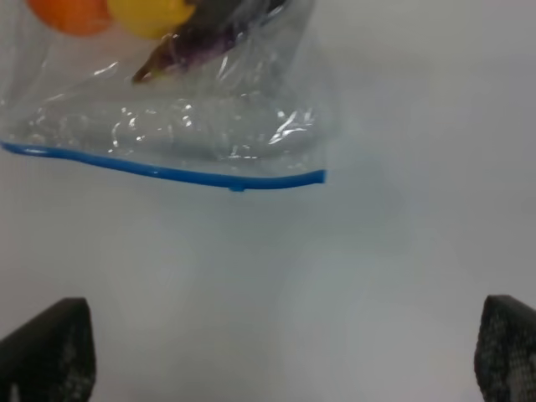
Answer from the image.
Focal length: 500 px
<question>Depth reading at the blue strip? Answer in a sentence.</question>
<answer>The image puts the blue strip at a depth of 0.372 m.</answer>
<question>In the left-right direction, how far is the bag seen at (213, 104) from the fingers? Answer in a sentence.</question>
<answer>The left/right gap between the gripper fingers and the bag measures 0.046 m to the left.</answer>
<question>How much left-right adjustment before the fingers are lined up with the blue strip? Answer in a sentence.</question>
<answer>The sideways correction needed to align the end effector with the blue strip is 0.025 m to the left.</answer>
